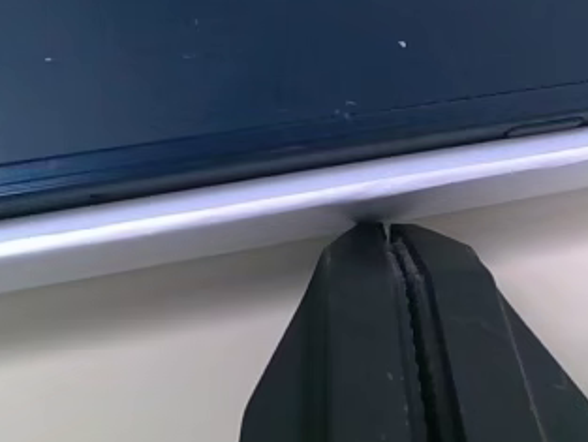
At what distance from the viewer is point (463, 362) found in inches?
2.55

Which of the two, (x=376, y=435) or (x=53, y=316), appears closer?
(x=376, y=435)

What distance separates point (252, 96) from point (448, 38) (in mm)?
26

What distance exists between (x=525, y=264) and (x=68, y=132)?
64 millimetres

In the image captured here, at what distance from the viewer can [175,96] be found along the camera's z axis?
83 mm

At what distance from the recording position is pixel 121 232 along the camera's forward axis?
0.081 m

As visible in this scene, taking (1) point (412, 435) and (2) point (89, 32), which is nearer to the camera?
(1) point (412, 435)

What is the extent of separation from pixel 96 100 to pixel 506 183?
0.051 meters

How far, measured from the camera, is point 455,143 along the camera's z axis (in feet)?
0.297

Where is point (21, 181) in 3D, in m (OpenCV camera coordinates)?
(-0.028, -0.004, 0.078)

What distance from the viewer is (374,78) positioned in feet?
0.288

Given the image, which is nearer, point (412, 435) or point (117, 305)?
point (412, 435)

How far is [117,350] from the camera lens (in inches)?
3.73

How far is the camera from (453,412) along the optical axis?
6.1 cm

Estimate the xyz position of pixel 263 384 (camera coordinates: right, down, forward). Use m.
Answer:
(-0.003, 0.015, 0.069)

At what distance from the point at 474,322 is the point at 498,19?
0.044 m

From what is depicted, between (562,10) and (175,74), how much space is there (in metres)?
0.052

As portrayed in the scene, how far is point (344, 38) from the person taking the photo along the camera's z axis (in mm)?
88

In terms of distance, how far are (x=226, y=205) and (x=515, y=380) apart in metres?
0.037

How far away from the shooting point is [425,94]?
3.49 inches

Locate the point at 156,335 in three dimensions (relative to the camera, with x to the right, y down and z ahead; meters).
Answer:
(-0.017, 0.015, 0.095)
